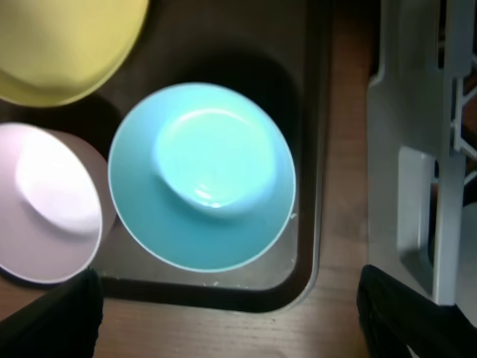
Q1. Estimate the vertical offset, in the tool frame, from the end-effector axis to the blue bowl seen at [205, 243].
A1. Down by 6.7 centimetres.

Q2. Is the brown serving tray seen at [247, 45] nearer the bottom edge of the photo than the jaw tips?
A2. No.

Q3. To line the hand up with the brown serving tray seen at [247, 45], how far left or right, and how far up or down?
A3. Right by 1.6 centimetres / up by 6.2 centimetres.

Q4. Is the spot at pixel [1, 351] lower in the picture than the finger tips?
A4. Yes.

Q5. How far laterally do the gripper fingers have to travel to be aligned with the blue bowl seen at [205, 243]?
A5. Left by 1.4 centimetres.

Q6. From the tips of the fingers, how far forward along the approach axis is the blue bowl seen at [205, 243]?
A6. 11.8 centimetres.

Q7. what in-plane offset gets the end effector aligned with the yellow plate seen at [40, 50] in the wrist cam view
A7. Left by 14.2 centimetres / up by 5.8 centimetres.

